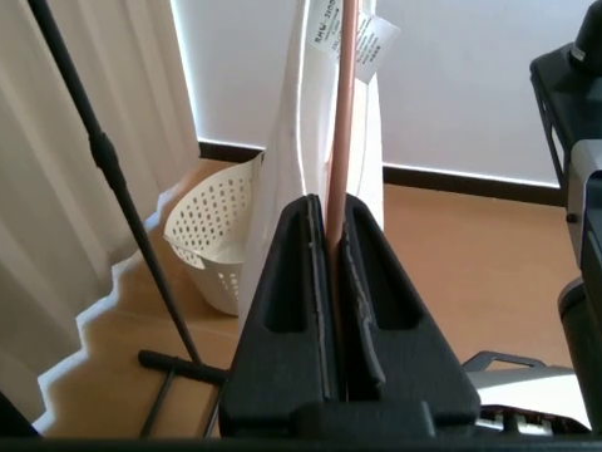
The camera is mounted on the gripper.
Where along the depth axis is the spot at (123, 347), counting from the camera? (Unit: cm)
roughly 118.4 centimetres

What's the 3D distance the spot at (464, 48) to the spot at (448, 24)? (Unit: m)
roughly 0.086 metres

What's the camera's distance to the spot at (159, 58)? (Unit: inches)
roughly 51.6 inches

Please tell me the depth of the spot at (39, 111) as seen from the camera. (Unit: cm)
roughly 87.8 centimetres

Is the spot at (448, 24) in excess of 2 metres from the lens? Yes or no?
no

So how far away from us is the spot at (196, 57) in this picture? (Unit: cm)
roughly 144.3 centimetres

